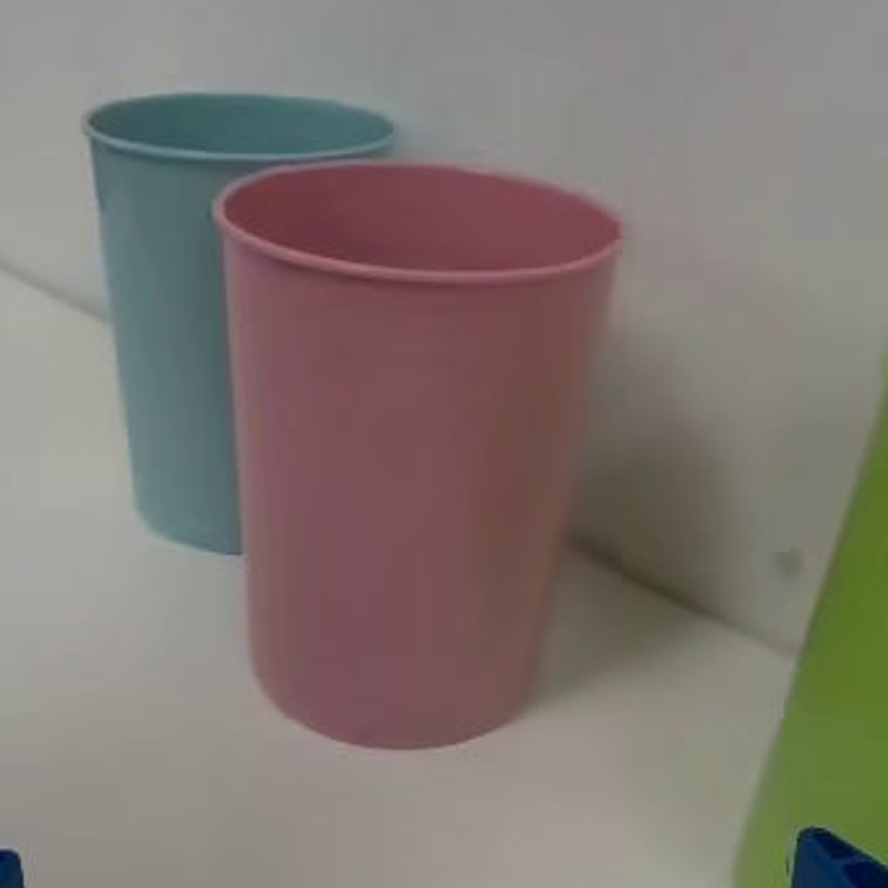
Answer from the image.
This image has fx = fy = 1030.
Input: Guess the length of the pink bin at pixel (415, 470). Answer in inches. Use a full sentence.
Output: The longest visible dimension of the pink bin at pixel (415, 470) is 10.6in.
Input: Estimate the pink bin at pixel (415, 470)'s real width, not how big it looks in the image. Answer in inches. Use a full sentence.
Output: For the pink bin at pixel (415, 470), the width is 5.5in.
